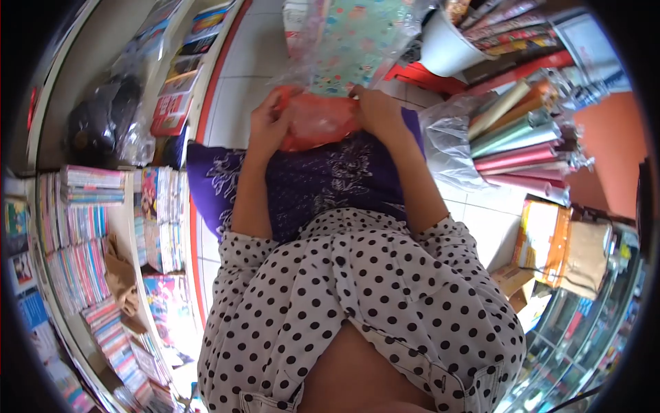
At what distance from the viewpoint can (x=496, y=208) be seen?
0.88 meters

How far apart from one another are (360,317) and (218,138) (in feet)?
2.65

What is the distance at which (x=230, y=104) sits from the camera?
0.70 meters

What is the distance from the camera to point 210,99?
66.6cm

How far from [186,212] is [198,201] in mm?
381

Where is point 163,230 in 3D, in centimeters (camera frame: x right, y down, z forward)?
(-54.2, 6.4, 53.5)

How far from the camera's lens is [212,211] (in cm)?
35.3

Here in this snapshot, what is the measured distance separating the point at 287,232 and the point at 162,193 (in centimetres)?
45.8

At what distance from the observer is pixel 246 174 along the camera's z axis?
1.072ft

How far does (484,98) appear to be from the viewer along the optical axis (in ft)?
1.49

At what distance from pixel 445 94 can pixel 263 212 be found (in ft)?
3.38

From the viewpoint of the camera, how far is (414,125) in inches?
16.66

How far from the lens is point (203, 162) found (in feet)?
1.08

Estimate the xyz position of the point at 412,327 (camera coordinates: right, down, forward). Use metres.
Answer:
(0.079, 0.110, 0.168)

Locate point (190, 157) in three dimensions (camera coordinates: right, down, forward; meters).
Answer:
(-0.260, -0.099, 0.327)

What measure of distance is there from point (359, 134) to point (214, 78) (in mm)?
663

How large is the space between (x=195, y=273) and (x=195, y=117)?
611mm

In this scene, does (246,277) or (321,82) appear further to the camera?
(321,82)

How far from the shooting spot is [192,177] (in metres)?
0.33
